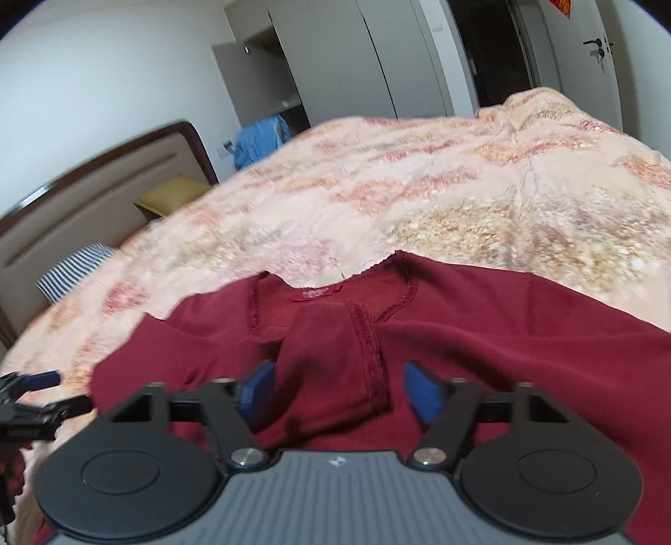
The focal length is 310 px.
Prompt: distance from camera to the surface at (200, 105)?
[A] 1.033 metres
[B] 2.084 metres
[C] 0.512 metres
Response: B

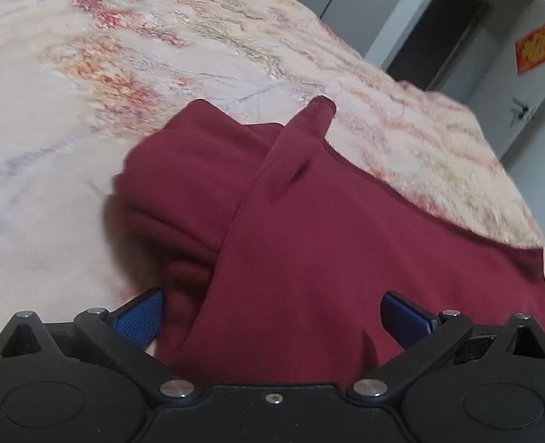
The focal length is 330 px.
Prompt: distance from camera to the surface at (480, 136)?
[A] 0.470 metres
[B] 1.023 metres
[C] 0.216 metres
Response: B

